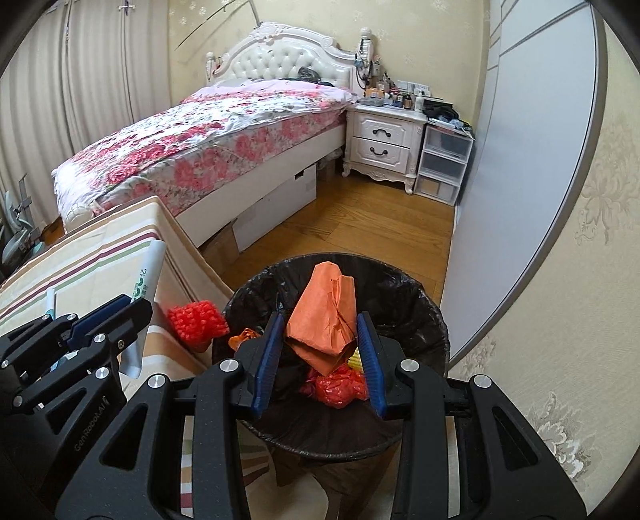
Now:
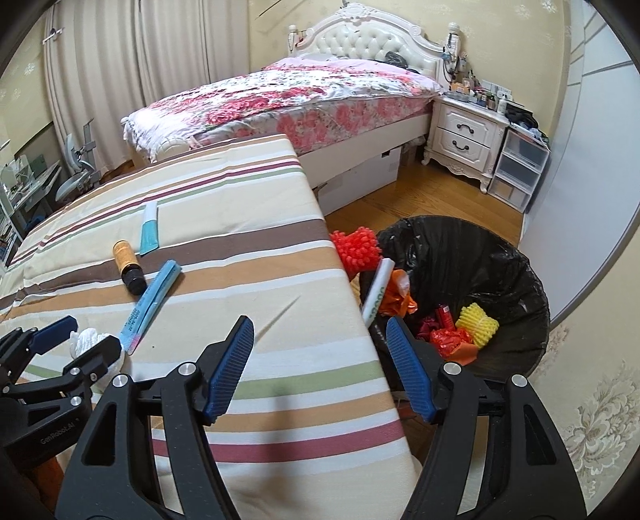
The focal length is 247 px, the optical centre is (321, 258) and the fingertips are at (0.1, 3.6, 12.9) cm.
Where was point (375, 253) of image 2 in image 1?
[208, 324]
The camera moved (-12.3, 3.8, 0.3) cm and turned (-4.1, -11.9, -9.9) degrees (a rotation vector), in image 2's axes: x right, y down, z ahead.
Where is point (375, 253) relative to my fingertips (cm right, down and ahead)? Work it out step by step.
Match in image 1: (208, 324)
Lens distortion: too large to triangulate
Depth by eye ~ 23.7 cm
Right of the camera = (x - centre x) * depth / focal length = (375 - 321) * 23.7 / 247 = 5.2 cm
Down from the camera = (y - centre y) * depth / focal length = (253 - 258) * 23.7 / 247 = -0.5 cm
From the fingertips = (right, down, depth) - fingertips = (5.2, -0.5, 23.7) - (0.1, 3.6, 12.9) = (5.1, -4.1, 10.8) cm
Between the fingers? no
